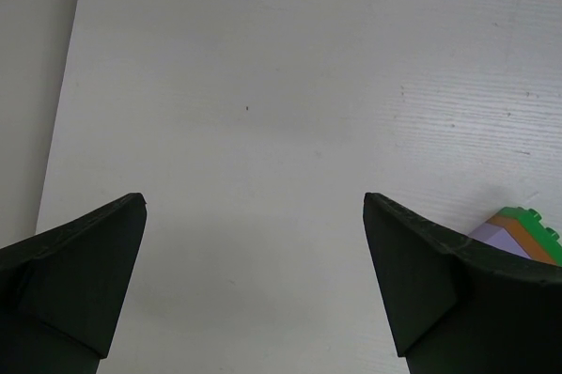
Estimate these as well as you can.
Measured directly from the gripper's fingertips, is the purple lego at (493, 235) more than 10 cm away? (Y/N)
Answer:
Y.
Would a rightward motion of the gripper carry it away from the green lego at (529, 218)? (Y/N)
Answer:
N.
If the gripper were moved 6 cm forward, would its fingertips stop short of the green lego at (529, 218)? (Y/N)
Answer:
N.
